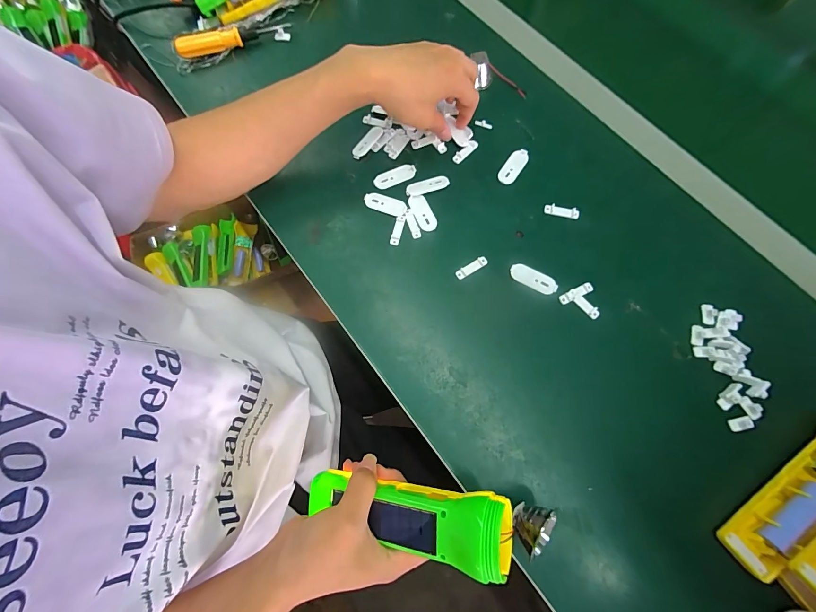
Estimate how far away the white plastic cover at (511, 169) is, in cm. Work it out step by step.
Endpoints: (525, 149), (501, 183)
True size ≈ 4.8 cm
Size in pixels = √((525 - 501)² + (183 - 149)²) = 42 px
Focal length ≈ 340 px
Depth = focal length × true size / size in pixels = 340 × 4.8 / 42 = 38.9 cm
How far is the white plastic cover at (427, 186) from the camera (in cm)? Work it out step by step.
Endpoints: (405, 193), (449, 180)
True size ≈ 5.2 cm
Size in pixels = √((449 - 405)² + (193 - 180)²) = 46 px
Depth = focal length × true size / size in pixels = 340 × 5.2 / 46 = 38.4 cm
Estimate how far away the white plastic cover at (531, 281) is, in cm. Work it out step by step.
Endpoints: (510, 268), (557, 290)
True size ≈ 5.5 cm
Size in pixels = √((557 - 510)² + (290 - 268)²) = 52 px
Depth = focal length × true size / size in pixels = 340 × 5.5 / 52 = 36.0 cm
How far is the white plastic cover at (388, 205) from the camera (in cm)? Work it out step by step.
Endpoints: (363, 197), (406, 211)
True size ≈ 5.1 cm
Size in pixels = √((406 - 363)² + (211 - 197)²) = 45 px
Depth = focal length × true size / size in pixels = 340 × 5.1 / 45 = 38.5 cm
